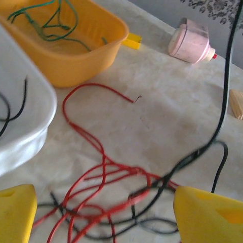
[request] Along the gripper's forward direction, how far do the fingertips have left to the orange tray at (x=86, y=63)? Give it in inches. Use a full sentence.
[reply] Only counting the approach direction, the orange tray at (x=86, y=63) is forward of the fingertip plane by 7.9in.
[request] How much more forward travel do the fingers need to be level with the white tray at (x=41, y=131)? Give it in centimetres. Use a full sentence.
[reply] The approach depth from the fingertips to the white tray at (x=41, y=131) is about 8.2cm.
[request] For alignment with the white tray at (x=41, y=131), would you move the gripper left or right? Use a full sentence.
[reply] With respect to the fingers, the white tray at (x=41, y=131) is located on the left.
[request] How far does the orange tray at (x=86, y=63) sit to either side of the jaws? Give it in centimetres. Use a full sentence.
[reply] The side offset from the fingertips to the orange tray at (x=86, y=63) works out to 2.4cm to the left.
